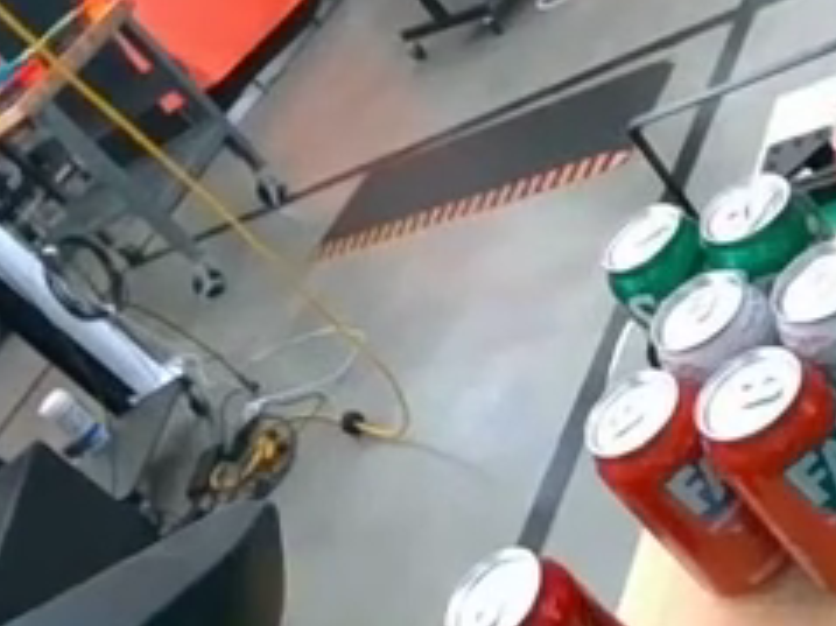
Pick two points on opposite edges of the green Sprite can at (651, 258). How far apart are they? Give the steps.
True span ≈ 5.6 cm
Endpoints: (615, 292), (687, 225)
Span in pixels = √((687 - 615)² + (292 - 225)²) = 98 px
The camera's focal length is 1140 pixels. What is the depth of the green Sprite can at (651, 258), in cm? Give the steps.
Depth = focal length × true span / span in pixels = 1140 × 5.6 / 98 = 65.1 cm
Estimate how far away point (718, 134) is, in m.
2.83
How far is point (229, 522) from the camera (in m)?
0.10
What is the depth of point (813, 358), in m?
0.53
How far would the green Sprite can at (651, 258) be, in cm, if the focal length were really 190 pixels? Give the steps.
Depth = focal length × true span / span in pixels = 190 × 5.6 / 98 = 10.9 cm
